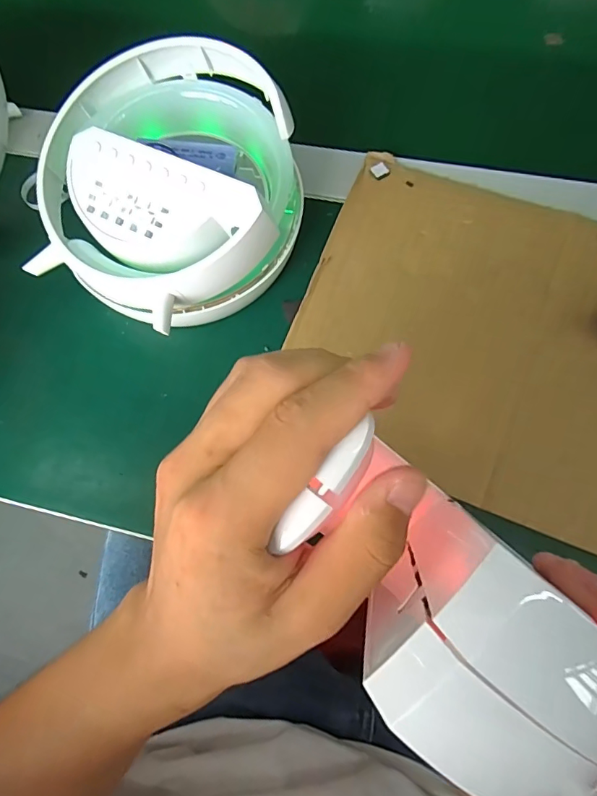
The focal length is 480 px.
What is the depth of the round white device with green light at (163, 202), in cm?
29.5
